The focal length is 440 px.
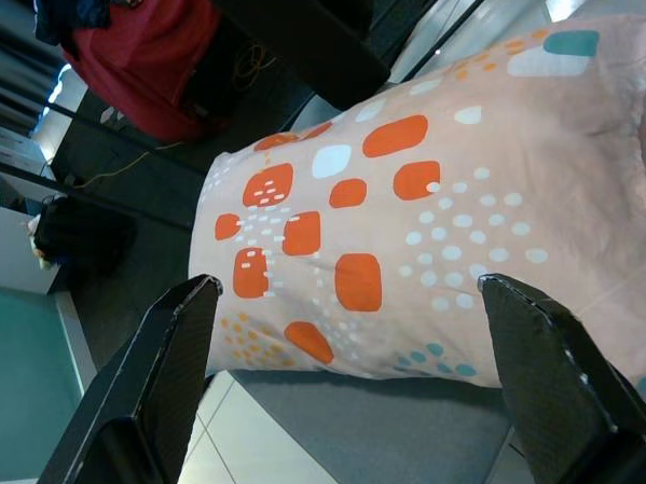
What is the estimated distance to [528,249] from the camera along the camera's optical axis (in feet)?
1.257

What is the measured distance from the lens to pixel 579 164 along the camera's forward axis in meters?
0.406

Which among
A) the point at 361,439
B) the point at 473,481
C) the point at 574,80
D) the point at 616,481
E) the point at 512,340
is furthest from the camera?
the point at 361,439

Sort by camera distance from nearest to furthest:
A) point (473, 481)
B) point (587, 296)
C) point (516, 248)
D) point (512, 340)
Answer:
point (512, 340) < point (587, 296) < point (516, 248) < point (473, 481)

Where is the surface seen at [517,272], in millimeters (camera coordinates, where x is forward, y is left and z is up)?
(383, -167, -26)

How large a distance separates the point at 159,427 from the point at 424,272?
0.382m

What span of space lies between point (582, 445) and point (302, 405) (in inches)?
25.75

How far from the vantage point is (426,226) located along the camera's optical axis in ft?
1.454

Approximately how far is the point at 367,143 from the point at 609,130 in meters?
0.250

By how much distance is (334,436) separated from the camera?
634 mm

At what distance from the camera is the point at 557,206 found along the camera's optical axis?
390mm

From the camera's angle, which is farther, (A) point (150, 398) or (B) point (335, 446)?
(B) point (335, 446)

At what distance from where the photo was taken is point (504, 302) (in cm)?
10.4

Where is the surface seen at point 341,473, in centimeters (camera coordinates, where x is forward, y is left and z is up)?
(62.1, -2.6, -32.4)

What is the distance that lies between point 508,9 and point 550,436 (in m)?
1.292

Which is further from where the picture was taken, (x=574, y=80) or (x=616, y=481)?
(x=574, y=80)

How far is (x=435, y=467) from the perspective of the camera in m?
0.539

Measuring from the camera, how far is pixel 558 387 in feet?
0.259

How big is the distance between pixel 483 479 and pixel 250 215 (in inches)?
17.45

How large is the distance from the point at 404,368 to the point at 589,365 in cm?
41.6

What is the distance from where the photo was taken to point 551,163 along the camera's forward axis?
40.9 cm

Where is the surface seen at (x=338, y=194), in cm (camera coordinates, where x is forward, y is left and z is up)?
(53.0, -1.8, 5.6)
